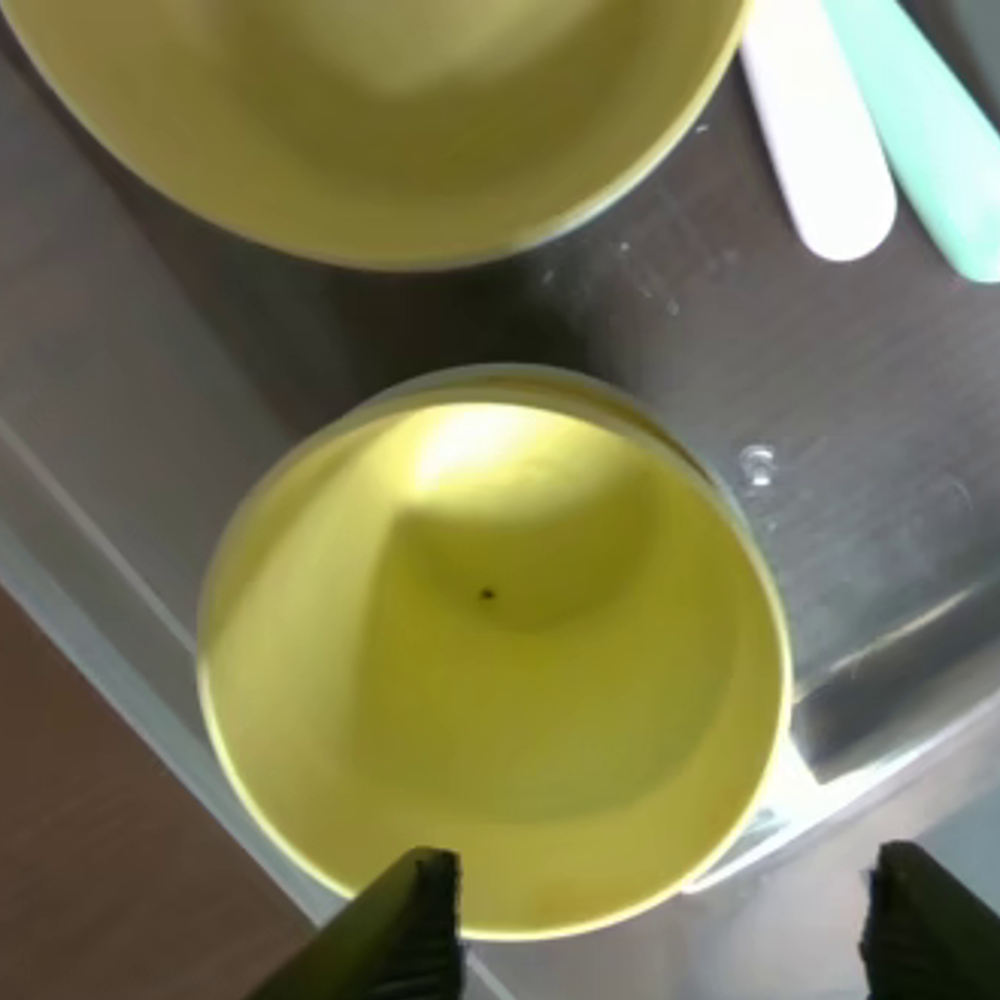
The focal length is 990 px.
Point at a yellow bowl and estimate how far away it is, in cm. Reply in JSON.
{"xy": [495, 646], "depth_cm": 19.7}
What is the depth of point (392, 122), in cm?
18.8
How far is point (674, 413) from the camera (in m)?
0.226
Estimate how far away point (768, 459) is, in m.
0.230
